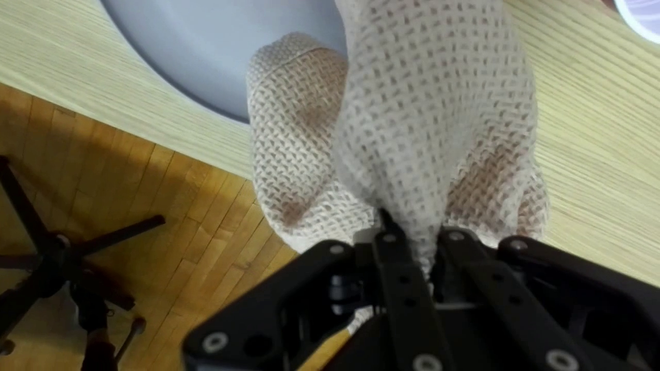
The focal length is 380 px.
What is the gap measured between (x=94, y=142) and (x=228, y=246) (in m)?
0.549

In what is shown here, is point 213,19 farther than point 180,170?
No

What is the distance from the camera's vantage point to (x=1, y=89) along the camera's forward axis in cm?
106.2

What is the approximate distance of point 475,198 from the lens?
0.500ft

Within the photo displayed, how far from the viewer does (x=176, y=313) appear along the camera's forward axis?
1.610 metres

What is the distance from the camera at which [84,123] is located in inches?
43.83

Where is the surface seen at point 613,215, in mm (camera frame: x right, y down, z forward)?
(275, 33, 369)

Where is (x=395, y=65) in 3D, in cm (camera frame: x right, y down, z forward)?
(2.1, -4.0, 12.9)

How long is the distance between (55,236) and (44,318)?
511 mm

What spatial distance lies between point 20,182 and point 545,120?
1.516 meters

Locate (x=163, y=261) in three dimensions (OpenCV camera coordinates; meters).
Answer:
(-0.647, 0.306, 1.434)

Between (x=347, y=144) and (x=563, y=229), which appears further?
(x=563, y=229)

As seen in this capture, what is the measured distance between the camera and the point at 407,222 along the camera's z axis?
13.7 cm

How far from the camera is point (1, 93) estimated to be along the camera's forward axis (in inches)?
42.03

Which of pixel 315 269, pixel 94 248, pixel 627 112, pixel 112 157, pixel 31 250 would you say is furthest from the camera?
pixel 31 250

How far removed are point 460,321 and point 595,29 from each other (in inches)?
11.14

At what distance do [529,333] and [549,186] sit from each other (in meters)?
0.319

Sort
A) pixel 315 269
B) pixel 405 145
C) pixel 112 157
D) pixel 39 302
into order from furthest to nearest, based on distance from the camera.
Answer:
pixel 39 302, pixel 112 157, pixel 405 145, pixel 315 269

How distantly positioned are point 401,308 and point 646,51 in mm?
320

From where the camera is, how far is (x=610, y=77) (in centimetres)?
29.3

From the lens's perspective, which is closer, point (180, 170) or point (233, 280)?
point (180, 170)

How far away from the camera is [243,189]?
124.0 centimetres

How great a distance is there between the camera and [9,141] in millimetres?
1152
